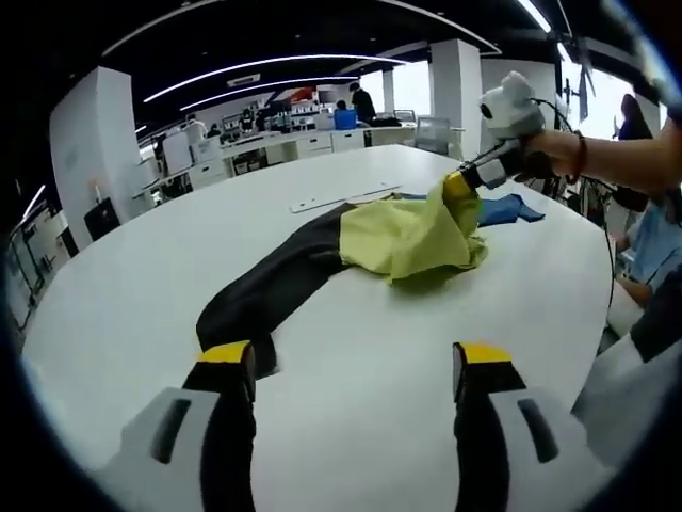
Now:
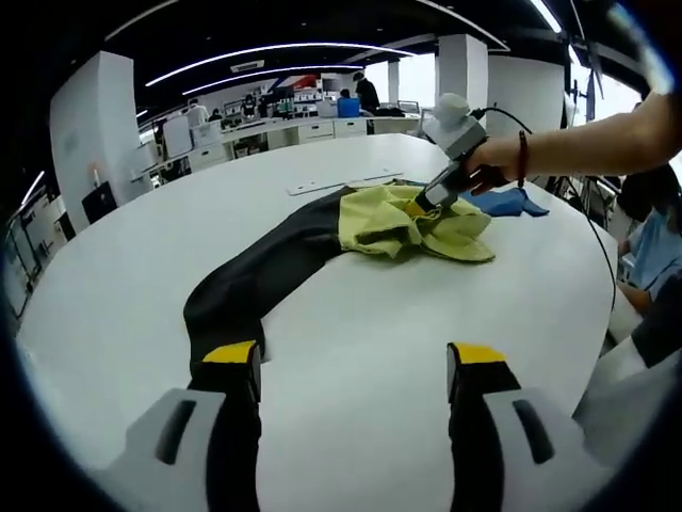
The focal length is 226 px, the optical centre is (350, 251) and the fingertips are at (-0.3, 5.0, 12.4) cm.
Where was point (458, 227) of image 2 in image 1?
[458, 236]
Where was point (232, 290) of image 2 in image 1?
[243, 308]
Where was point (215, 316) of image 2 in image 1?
[227, 332]
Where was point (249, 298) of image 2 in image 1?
[259, 314]
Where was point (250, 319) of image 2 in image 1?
[260, 333]
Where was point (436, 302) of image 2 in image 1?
[438, 309]
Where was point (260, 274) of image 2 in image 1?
[268, 292]
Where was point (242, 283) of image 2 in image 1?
[251, 301]
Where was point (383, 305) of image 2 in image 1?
[386, 316]
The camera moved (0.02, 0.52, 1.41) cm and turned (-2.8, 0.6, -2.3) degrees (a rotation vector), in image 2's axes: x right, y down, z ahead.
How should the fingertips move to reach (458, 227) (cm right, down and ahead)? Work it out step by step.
Same point in image 1: (458, 236)
Lens distortion: small
Without the rotation = (458, 236) rotated by (2.8, -0.6, 2.3) degrees = (456, 229)
Parallax in x = 456 - 458 = -2 px, too small to triangulate
Depth by eye ≈ 28.7 cm
Right of the camera ≈ 15.0 cm
Down from the camera ≈ -3.3 cm
From the fingertips = (right, down, depth) - fingertips = (15.0, -3.3, 28.7) - (-0.3, 5.0, 12.4) = (15.3, -8.3, 16.3) cm
Would closing now pinch that exact spot? no
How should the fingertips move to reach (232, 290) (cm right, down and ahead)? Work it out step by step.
Same point in image 1: (243, 308)
Lens distortion: too large to triangulate
Depth by eye ≈ 23.1 cm
Right of the camera ≈ -13.6 cm
Down from the camera ≈ 4.5 cm
From the fingertips = (right, down, depth) - fingertips = (-13.6, 4.5, 23.1) - (-0.3, 5.0, 12.4) = (-13.3, -0.5, 10.7) cm
Would closing now pinch that exact spot? no
